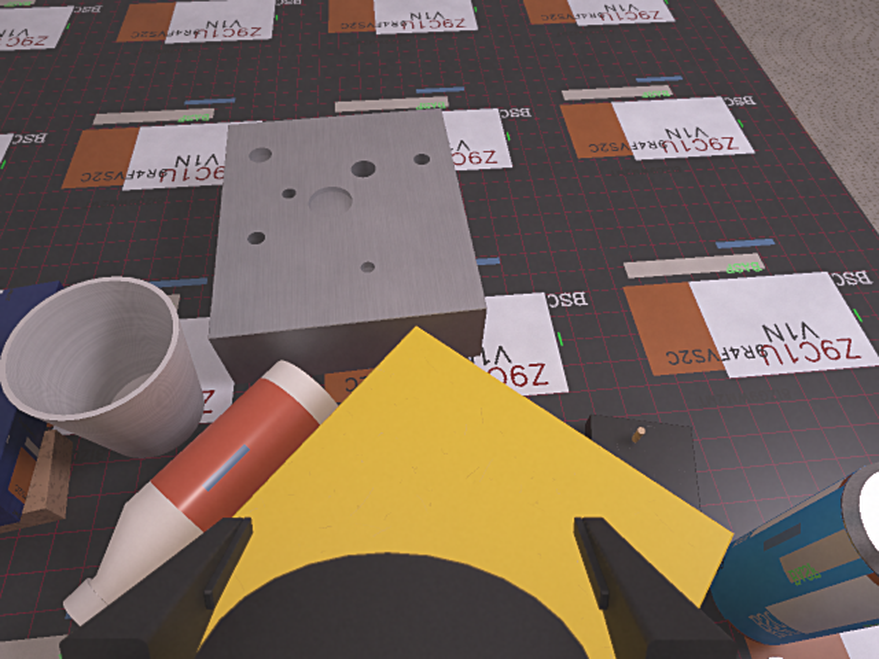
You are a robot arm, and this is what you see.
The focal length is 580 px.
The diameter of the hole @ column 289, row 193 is 0.010m.
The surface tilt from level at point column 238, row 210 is 0 degrees.
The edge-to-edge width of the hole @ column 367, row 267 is 0.009m.
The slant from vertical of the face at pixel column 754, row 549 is 0 degrees.
